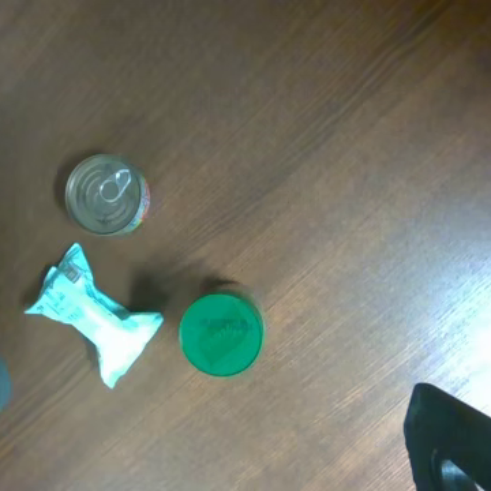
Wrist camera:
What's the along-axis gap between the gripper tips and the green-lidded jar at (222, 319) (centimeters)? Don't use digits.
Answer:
Twenty-two centimetres.
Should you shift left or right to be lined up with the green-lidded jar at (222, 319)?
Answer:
Right.
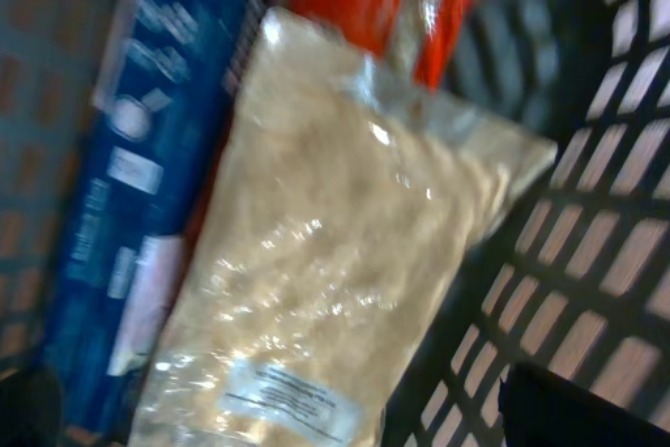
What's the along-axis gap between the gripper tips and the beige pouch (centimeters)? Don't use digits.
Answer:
Fourteen centimetres.
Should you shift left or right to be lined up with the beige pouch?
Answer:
Right.
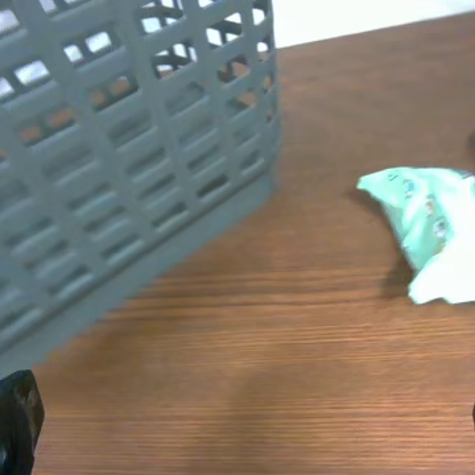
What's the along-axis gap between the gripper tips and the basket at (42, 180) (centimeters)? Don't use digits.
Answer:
Fourteen centimetres.
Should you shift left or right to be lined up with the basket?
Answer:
Left.
